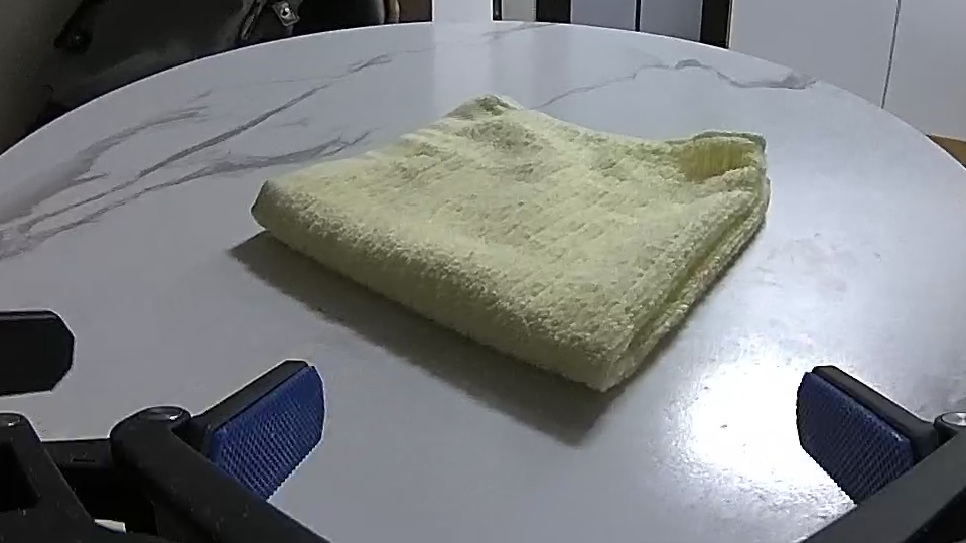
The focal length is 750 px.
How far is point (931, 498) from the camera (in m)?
0.069
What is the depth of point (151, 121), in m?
0.416
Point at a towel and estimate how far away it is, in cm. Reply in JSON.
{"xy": [554, 241], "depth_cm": 27.0}
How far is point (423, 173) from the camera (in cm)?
32.2
